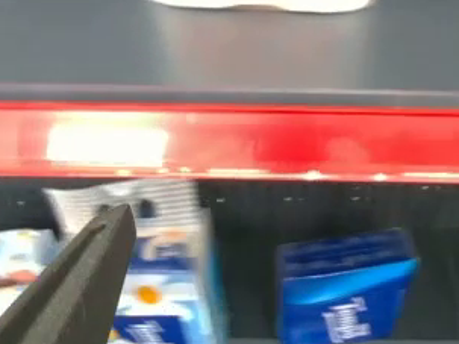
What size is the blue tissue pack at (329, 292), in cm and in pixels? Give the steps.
Real size ≈ 15.4 cm
Opposite edges: (277, 300), (411, 281)
Apparent size = √((411 - 277)² + (300 - 281)²) = 135 px
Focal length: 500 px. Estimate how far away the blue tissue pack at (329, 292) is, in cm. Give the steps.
Distance = focal length · real size / apparent size = 500 · 15.4 / 135 = 57.0 cm
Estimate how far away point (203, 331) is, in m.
0.528
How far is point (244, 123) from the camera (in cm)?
27.0
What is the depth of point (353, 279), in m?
0.540
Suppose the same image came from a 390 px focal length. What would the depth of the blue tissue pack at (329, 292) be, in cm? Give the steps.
Distance = focal length · real size / apparent size = 390 · 15.4 / 135 = 44.5 cm
